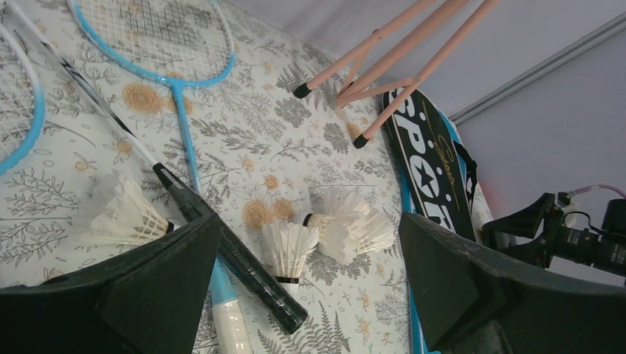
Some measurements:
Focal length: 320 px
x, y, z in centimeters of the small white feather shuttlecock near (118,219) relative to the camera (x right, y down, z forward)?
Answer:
(-14.6, 2.9, 23.5)
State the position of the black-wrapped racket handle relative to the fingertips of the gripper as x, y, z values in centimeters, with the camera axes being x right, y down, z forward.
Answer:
(-2.1, 10.9, 15.4)
